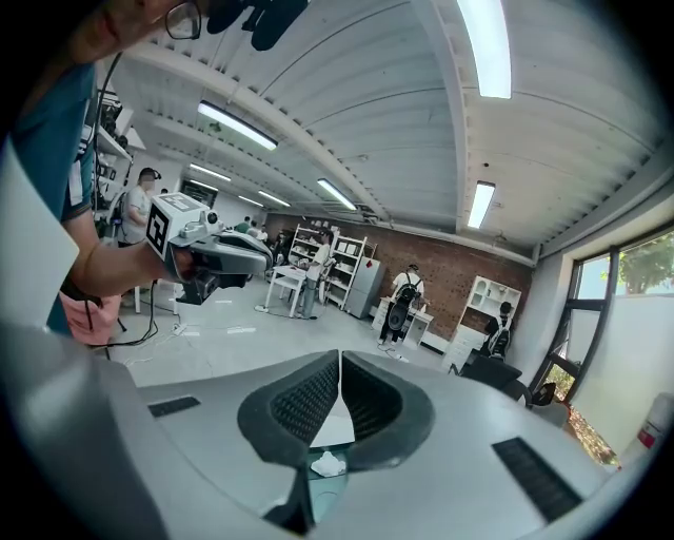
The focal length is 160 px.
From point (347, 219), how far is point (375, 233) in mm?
1063

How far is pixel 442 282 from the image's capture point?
3188mm

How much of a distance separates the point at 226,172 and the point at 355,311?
211.63 inches

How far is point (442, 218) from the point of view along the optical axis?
9.854 feet

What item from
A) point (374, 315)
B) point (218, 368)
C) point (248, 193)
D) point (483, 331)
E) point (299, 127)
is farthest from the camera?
point (248, 193)

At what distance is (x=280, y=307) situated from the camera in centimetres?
292.0

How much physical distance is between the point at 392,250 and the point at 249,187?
4.702 meters

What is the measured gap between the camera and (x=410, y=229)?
3424mm

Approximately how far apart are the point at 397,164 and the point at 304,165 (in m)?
1.797

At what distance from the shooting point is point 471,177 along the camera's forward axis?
1.486m

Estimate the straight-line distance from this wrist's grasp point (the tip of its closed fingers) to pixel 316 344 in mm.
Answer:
2328

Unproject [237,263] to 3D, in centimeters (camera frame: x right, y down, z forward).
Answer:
(-12.9, -1.1, 17.2)

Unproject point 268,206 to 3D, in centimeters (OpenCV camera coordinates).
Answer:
(-270.6, -238.3, 513.4)

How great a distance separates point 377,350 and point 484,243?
2910mm

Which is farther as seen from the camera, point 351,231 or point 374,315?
point 351,231

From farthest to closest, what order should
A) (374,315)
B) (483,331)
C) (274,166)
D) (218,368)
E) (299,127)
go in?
(374,315), (274,166), (483,331), (299,127), (218,368)

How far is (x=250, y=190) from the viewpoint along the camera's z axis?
4363 millimetres

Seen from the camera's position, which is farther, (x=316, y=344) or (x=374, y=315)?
(x=374, y=315)

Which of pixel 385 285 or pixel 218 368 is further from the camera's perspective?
pixel 385 285

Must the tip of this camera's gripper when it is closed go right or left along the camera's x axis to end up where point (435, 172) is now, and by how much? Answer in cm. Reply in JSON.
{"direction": "right", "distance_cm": 125.7}

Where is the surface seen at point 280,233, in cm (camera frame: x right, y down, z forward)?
(-220.3, -136.6, 526.7)

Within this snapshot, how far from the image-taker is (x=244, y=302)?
253.0 centimetres

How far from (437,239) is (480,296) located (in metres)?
1.565

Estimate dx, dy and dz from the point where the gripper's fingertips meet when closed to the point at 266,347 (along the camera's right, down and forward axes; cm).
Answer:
(-91.9, 85.8, 160.1)

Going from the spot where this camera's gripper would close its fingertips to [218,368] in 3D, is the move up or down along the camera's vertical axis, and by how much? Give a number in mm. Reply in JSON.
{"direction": "down", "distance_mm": 841}

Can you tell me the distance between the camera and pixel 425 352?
2.878 meters

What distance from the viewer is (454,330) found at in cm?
290.3
